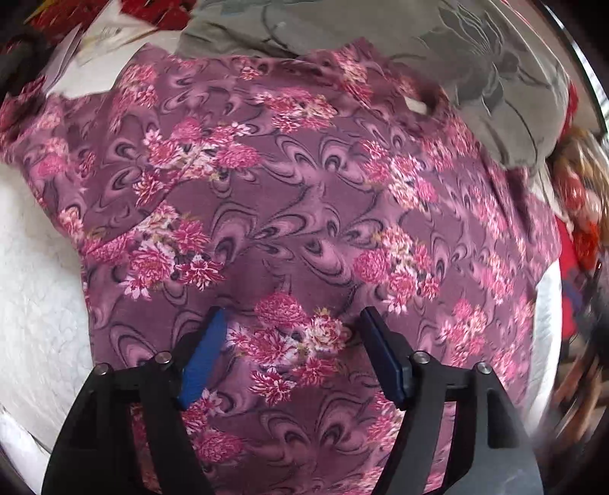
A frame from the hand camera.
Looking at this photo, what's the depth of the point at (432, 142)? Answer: The depth is 20.7 cm.
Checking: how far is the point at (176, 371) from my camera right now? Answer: I'd estimate 6.6 cm.
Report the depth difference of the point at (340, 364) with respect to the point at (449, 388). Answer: I'd say 6.1 cm.
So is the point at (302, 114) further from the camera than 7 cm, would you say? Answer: Yes.
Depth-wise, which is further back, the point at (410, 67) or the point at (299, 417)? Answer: The point at (410, 67) is farther.
